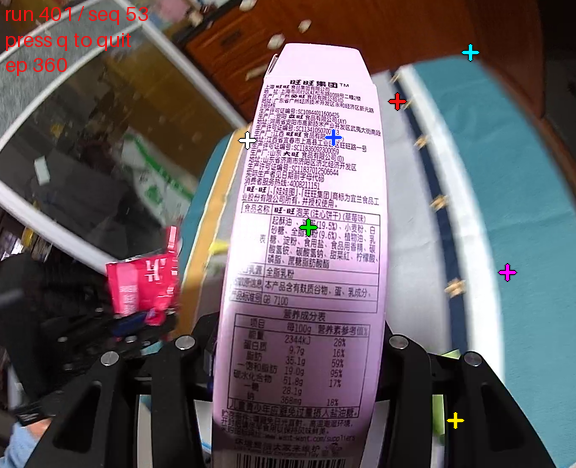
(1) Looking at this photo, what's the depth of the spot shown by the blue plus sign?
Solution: roughly 88 millimeters
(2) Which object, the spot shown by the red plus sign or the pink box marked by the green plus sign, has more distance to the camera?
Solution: the spot shown by the red plus sign
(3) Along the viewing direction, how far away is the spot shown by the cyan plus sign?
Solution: roughly 748 millimeters
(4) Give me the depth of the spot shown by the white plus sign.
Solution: roughly 514 millimeters
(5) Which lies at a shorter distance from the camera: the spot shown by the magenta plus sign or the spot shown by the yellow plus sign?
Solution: the spot shown by the yellow plus sign
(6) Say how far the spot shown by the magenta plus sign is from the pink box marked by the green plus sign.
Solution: roughly 204 millimeters
